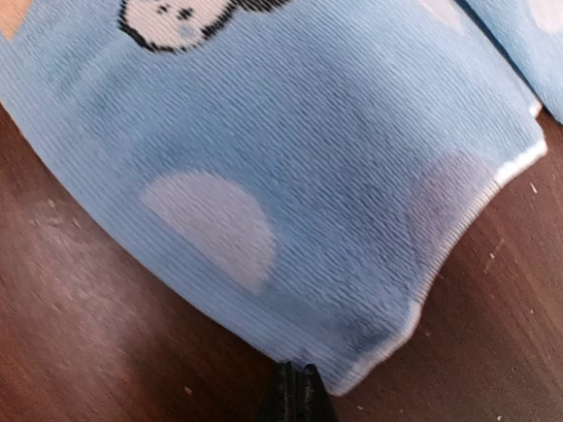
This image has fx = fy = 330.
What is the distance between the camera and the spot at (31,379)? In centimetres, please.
about 7.6 cm
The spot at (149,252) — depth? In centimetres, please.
about 8.6 cm
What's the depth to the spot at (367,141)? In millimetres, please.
about 97 mm
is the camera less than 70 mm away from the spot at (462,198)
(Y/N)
N
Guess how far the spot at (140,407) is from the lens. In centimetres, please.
about 8.4 cm
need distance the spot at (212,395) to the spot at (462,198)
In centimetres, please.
about 10.4 cm
